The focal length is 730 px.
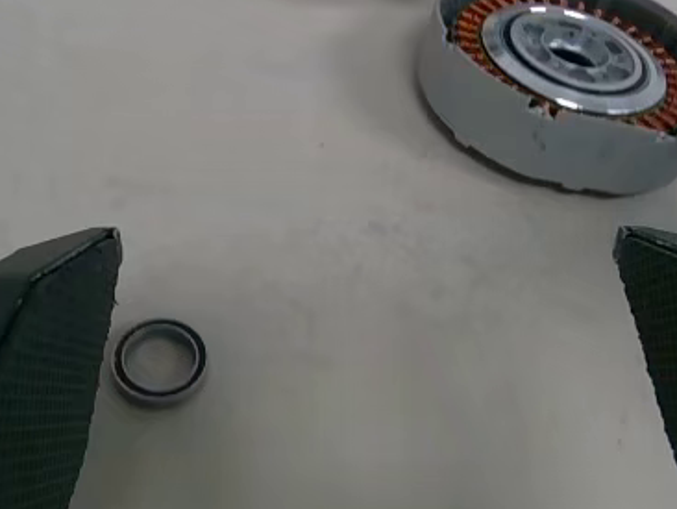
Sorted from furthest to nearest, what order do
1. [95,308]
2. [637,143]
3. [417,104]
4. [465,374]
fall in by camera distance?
[417,104], [637,143], [465,374], [95,308]

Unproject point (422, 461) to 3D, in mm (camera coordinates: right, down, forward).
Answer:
(16, 41, 149)

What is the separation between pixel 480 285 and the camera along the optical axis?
7.30 inches

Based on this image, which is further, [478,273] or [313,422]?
[478,273]

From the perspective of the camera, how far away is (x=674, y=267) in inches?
3.60

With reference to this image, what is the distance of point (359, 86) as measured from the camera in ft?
0.76

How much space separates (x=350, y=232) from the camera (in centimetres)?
18.9

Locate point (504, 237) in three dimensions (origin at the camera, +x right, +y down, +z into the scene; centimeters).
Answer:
(4.4, -0.5, 19.8)

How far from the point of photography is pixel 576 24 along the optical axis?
24.0 cm

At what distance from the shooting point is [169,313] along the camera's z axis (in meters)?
0.16

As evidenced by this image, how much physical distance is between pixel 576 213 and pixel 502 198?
2.2cm

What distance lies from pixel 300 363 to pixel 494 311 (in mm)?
51

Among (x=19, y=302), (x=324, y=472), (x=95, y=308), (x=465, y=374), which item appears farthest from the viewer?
(x=465, y=374)

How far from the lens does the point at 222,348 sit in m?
0.16

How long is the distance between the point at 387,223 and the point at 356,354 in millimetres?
43

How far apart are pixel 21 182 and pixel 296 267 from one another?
0.07 metres

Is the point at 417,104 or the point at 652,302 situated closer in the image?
the point at 652,302

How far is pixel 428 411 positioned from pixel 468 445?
1.1 centimetres

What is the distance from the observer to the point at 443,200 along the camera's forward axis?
0.20 meters

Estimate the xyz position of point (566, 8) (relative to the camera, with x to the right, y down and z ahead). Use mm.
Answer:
(79, -85, 249)

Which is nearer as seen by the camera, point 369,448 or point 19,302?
point 19,302

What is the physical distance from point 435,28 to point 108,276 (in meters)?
0.15

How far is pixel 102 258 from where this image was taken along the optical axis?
0.10 metres
